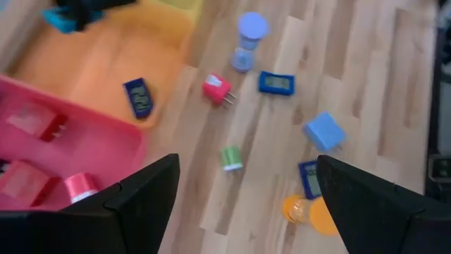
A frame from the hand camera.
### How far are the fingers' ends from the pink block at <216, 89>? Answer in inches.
~10.6 in

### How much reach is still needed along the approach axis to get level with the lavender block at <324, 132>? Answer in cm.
~25.6 cm

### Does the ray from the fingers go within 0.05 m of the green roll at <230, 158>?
No

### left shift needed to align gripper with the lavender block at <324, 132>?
No

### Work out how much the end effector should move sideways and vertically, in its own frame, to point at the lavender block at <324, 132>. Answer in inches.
Right by 5.9 in, down by 3.1 in

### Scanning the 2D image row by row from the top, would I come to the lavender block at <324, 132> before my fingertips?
Yes

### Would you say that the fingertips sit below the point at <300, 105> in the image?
Yes

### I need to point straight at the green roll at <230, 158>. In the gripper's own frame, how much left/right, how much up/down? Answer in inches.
Left by 0.2 in, down by 4.1 in

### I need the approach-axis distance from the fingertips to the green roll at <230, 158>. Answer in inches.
~8.4 in

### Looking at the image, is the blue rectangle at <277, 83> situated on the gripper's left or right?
Right

